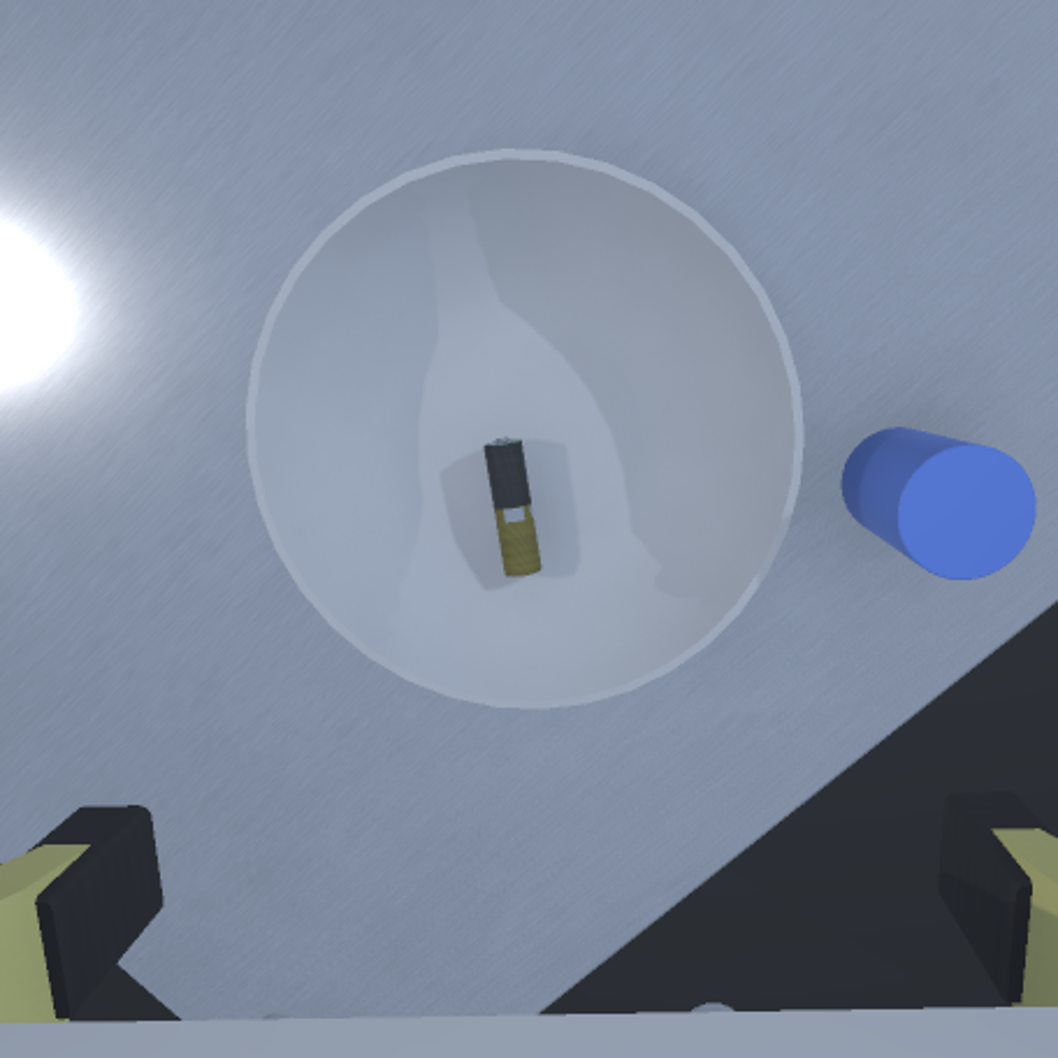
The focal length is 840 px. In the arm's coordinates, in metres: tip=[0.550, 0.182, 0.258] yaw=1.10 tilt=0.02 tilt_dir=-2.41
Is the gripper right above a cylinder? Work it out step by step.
Cylinder: pixel (940, 499)
Going straight down, the gripper lands at: (601, 537)
Offset right in the image ≈ 0.106 m
Offset up in the image ≈ 0.024 m
Image right, in the arm's axes = (cos(yaw), sin(yaw)) = (cos(1.10), sin(1.10)) = (0.454, 0.891)
Image up, in the arm's axes = (-sin(yaw), cos(yaw)) = (-0.891, 0.454)
Move = offset right × image right + offset up × image up = 0.106 × (0.454, 0.891) + 0.024 × (-0.891, 0.454) = (0.027, 0.105) m
Target = tip + move = (0.550, 0.182) + (0.027, 0.105) = (0.577, 0.287) m
Distance to move = √(0.027² + 0.105²) = 0.108 m
Lined up (within 0.02 m)? 0.108 ≥ 0.02, so no
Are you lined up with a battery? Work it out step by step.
Battery: pixel (513, 506)
Going straight down, the gripper lands at: (601, 537)
Offset right in the image ≈ -0.031 m
Offset up in the image ≈ 0.015 m
Image right, in the arm's axes = (cos(yaw), sin(yaw)) = (cos(1.10), sin(1.10)) = (0.454, 0.891)
Image up, in the arm's axes = (-sin(yaw), cos(yaw)) = (-0.891, 0.454)
Move = offset right × image right + offset up × image up = -0.031 × (0.454, 0.891) + 0.015 × (-0.891, 0.454) = (-0.027, -0.021) m
Target = tip + move = (0.550, 0.182) + (-0.027, -0.021) = (0.523, 0.161) m
Distance to move = √((-0.027)² + (-0.021)²) = 0.034 m
Lined up (within 0.02 m)? 0.034 ≥ 0.02, so no
